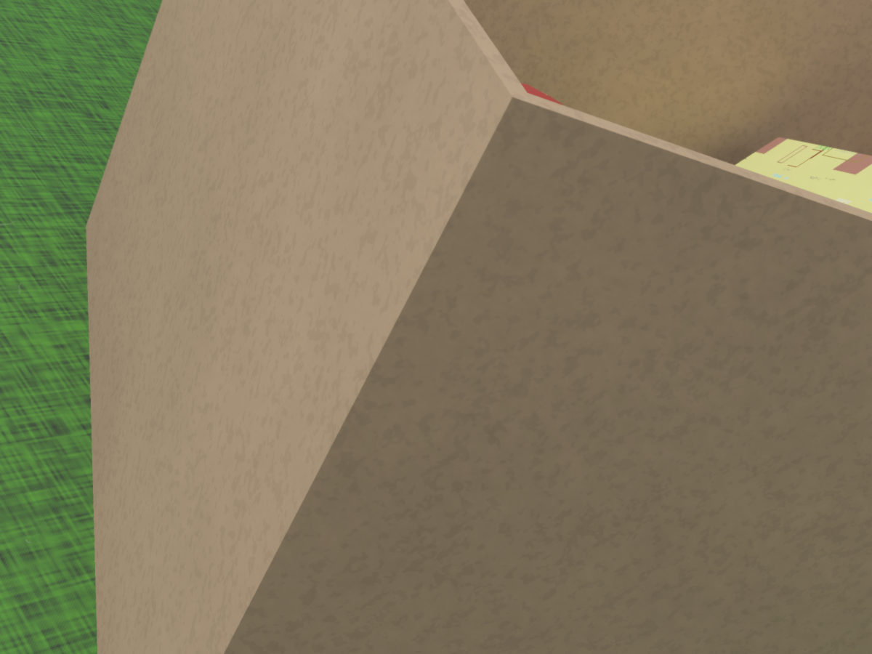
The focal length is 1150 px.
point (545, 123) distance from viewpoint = 17.9 cm
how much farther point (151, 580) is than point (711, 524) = 4.5 cm
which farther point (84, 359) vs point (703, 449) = Point (84, 359)
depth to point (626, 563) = 25.3 cm
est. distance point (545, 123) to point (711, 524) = 11.3 cm
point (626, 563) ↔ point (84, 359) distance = 25.5 cm
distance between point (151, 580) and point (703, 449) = 14.8 cm
